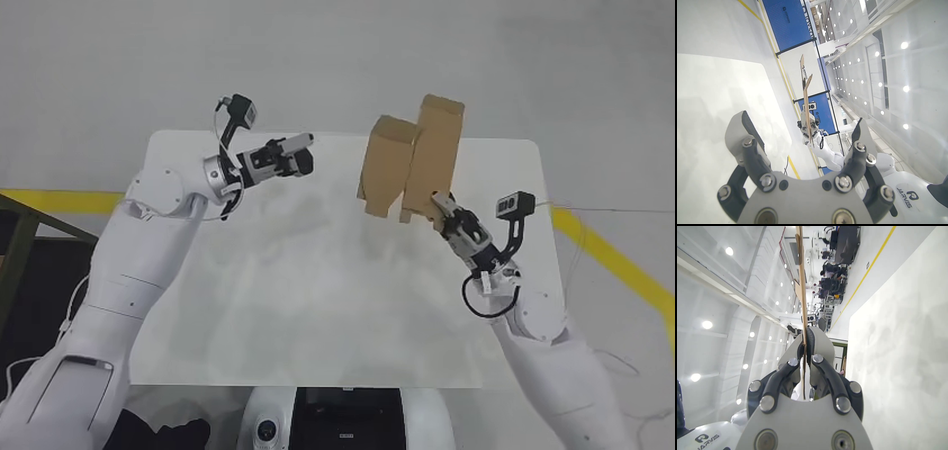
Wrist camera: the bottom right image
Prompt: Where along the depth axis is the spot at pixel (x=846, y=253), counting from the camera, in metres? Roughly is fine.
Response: Depth: 2.69 m.

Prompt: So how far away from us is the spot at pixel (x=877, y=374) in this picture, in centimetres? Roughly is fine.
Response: About 34 cm from the camera.

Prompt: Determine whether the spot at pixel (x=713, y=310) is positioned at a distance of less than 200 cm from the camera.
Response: no

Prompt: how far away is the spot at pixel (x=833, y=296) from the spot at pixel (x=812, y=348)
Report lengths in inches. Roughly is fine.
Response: ~163 in

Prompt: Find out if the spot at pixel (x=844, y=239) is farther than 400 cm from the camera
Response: no

